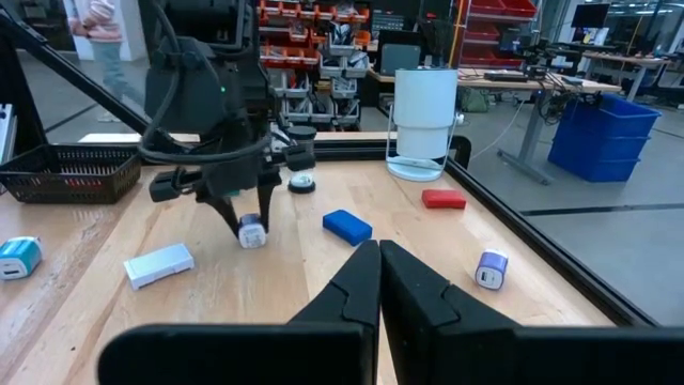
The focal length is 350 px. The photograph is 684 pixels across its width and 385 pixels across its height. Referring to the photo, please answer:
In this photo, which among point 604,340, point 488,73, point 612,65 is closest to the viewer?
point 604,340

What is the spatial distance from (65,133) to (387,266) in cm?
363.3

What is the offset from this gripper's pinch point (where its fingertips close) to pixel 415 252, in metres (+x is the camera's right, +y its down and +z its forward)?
(0.080, 0.057, 0.328)

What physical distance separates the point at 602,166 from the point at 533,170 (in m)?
0.501

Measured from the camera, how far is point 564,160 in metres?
2.908

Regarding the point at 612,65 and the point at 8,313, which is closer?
the point at 8,313

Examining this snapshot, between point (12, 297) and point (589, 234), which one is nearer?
point (12, 297)

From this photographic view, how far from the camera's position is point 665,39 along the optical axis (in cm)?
449.8

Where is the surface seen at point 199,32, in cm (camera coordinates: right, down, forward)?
(-13.9, -15.5, 33.0)

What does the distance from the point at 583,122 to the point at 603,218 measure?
0.879 metres

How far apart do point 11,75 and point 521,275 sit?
0.773 m

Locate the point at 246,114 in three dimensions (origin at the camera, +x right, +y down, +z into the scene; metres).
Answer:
(-0.103, -0.083, 0.364)

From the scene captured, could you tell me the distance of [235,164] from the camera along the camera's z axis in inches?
13.05

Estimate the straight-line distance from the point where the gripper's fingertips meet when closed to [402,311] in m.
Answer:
0.034

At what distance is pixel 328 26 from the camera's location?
6.750 ft

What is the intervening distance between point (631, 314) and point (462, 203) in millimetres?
248

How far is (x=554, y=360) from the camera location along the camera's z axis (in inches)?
1.38

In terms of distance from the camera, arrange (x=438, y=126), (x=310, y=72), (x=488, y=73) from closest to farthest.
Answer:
1. (x=438, y=126)
2. (x=310, y=72)
3. (x=488, y=73)

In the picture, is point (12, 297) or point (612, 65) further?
point (612, 65)

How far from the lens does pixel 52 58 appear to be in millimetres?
517

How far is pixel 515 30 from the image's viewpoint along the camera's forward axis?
378.3 centimetres

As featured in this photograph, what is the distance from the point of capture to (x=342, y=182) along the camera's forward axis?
2.006 ft

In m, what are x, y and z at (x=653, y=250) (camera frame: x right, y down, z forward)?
(1.746, 0.323, 1.928)

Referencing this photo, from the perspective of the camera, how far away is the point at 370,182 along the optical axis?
0.618 metres

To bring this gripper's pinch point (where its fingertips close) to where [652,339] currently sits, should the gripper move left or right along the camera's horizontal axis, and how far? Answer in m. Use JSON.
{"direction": "right", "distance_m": 0.020}

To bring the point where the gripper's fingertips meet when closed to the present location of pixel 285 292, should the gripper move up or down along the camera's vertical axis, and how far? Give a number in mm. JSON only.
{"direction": "down", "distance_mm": 86}

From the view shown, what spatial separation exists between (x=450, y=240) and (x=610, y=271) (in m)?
1.807
